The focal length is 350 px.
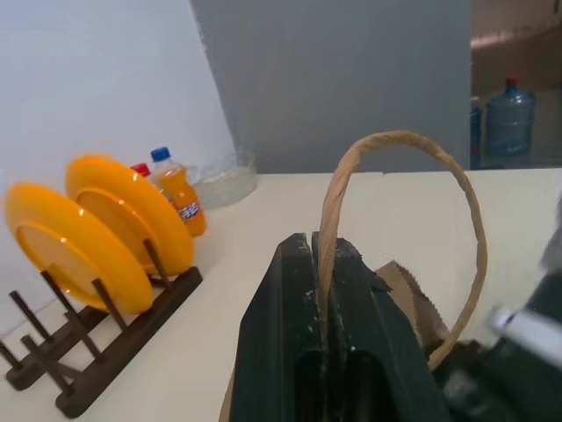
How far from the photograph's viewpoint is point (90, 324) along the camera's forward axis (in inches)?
16.69

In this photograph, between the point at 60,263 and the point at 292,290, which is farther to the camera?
the point at 60,263

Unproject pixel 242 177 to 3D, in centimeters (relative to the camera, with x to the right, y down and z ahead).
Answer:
(-7.4, -7.0, 67.6)

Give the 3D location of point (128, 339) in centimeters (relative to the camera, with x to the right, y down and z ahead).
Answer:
(-16.5, 13.7, 37.3)

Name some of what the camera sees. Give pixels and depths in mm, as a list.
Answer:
- dark wooden rack (112,310): 360 mm

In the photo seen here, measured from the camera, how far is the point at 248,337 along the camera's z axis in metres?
0.062

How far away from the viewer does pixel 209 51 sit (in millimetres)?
768

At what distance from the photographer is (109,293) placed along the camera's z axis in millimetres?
351

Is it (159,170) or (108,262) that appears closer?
(108,262)

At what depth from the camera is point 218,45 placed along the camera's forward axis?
0.756 metres

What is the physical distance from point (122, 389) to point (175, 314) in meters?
0.099

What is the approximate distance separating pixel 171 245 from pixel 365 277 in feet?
1.160

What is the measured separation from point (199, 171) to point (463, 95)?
0.559m

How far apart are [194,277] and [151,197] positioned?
138 mm

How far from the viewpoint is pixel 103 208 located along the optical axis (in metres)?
0.383

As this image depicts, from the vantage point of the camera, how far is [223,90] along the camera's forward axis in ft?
2.641

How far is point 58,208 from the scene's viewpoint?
0.306m

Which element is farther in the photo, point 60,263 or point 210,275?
point 210,275
